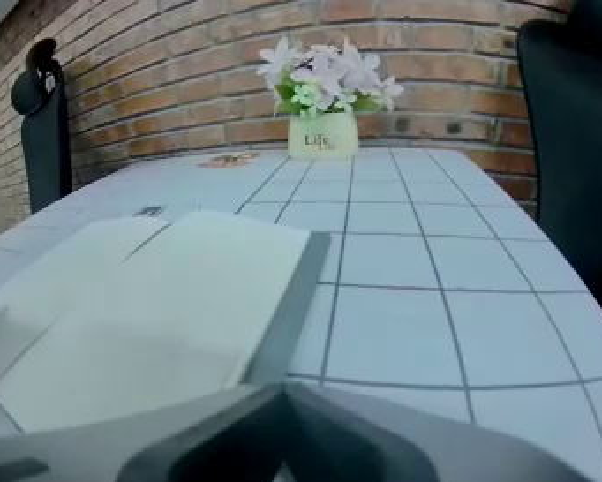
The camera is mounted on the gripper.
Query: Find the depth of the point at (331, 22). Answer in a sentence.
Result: It's about 44.5 cm away.
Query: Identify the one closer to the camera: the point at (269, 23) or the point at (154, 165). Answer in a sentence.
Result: It's the point at (269, 23).
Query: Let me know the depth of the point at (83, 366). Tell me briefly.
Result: 11.4 cm or so.
